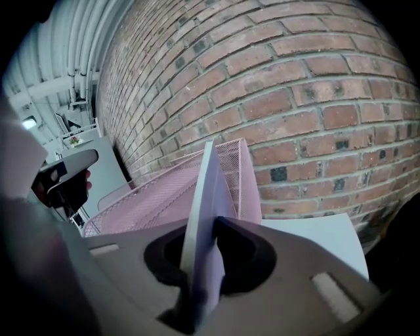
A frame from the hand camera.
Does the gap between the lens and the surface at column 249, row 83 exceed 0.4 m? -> Nope
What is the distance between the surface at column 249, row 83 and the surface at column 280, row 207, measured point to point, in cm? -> 35.6 cm
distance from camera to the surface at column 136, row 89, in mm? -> 345 mm
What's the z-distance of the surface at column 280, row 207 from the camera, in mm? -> 264 mm
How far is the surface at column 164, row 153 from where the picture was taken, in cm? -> 42.3 cm
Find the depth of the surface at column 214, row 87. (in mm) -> 214 mm
